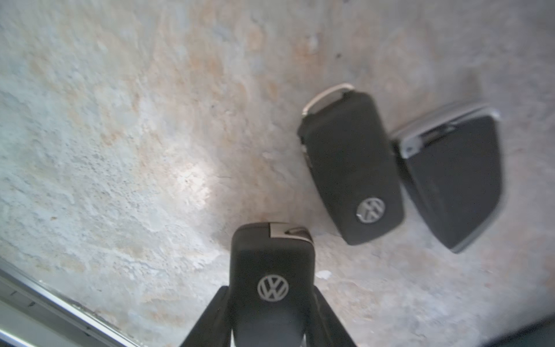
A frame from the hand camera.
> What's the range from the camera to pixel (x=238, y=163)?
About 9.1 cm.
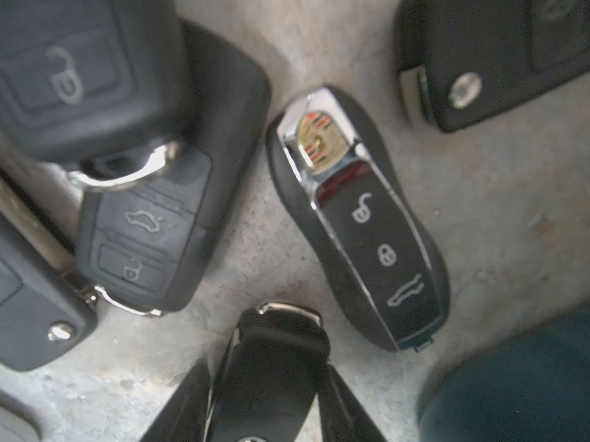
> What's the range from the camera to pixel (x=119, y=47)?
About 3.7 cm.
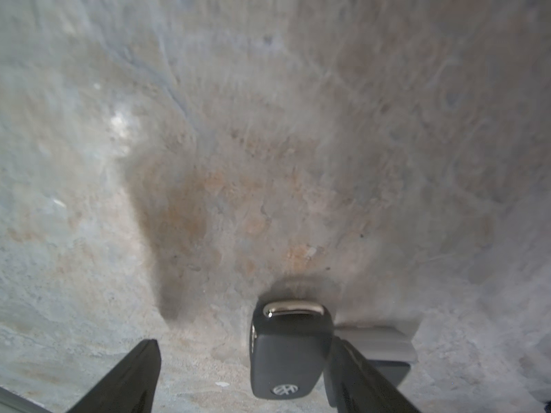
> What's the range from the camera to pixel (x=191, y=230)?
About 6.9 cm.
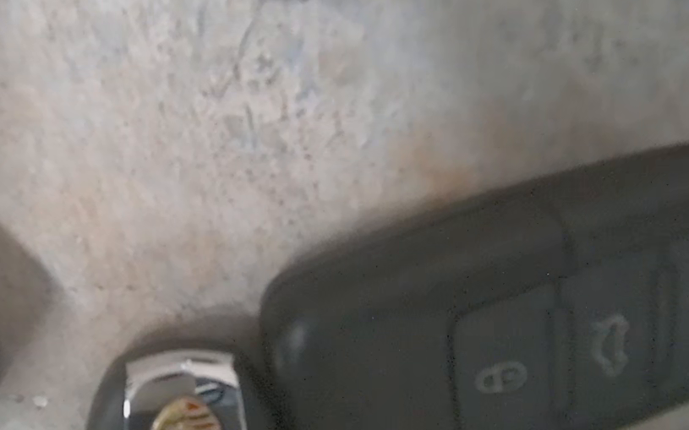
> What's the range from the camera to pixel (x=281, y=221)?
About 8.4 cm.
